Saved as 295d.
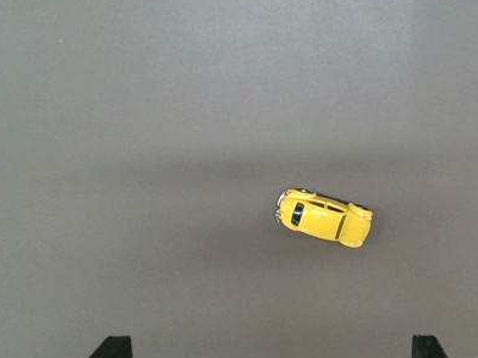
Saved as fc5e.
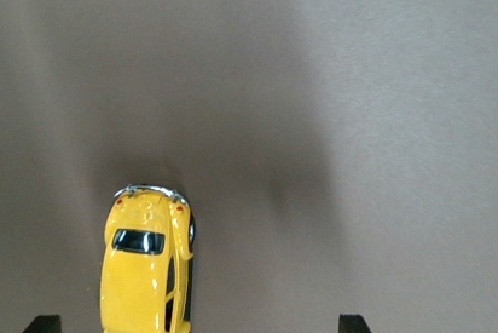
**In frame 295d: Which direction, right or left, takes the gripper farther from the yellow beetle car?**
left

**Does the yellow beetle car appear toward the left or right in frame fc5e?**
left

